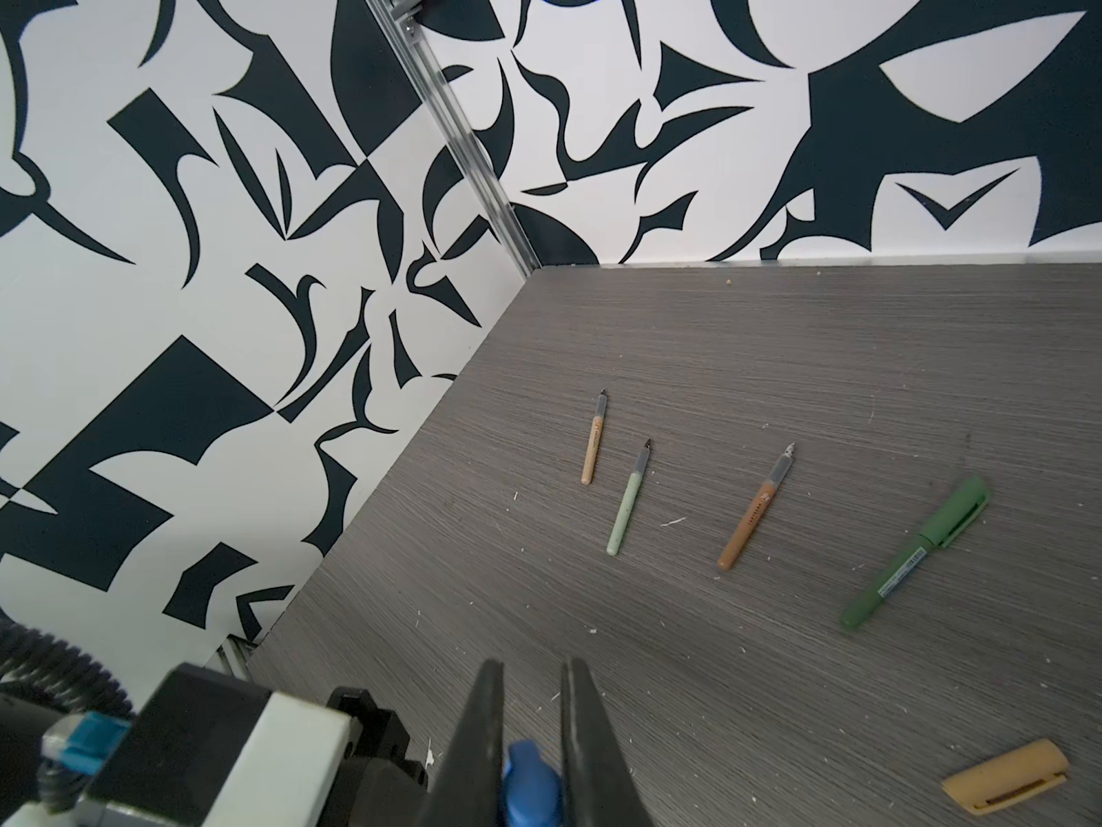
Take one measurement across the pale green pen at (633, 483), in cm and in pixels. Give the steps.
Physical span: about 12.1 cm
Edge pixels: (610, 555), (648, 440)
Span in the image = sqrt((648 - 610)^2 + (555 - 440)^2) = 121 px
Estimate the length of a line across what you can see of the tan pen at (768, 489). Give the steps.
Physical span: about 12.2 cm
Edge pixels: (722, 568), (794, 446)
Span in the image = sqrt((794 - 722)^2 + (568 - 446)^2) = 142 px
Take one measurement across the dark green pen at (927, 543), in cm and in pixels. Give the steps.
Physical span: about 13.7 cm
Edge pixels: (845, 628), (986, 483)
Span in the image = sqrt((986 - 845)^2 + (628 - 483)^2) = 202 px
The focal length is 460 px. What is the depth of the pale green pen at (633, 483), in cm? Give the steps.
Distance = focal length * physical span / span in the image = 460 * 12.1 / 121 = 46.0 cm
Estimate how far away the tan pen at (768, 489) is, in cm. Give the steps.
Distance = focal length * physical span / span in the image = 460 * 12.2 / 142 = 39.5 cm
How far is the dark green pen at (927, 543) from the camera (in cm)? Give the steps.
Distance = focal length * physical span / span in the image = 460 * 13.7 / 202 = 31.2 cm
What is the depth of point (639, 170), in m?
0.611
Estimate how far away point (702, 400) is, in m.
0.493
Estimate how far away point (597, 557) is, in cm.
44.4
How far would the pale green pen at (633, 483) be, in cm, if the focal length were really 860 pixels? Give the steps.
Distance = focal length * physical span / span in the image = 860 * 12.1 / 121 = 86.0 cm
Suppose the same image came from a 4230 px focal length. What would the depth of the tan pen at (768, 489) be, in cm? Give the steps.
Distance = focal length * physical span / span in the image = 4230 * 12.2 / 142 = 363.4 cm
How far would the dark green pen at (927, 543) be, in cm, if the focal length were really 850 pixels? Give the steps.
Distance = focal length * physical span / span in the image = 850 * 13.7 / 202 = 57.6 cm
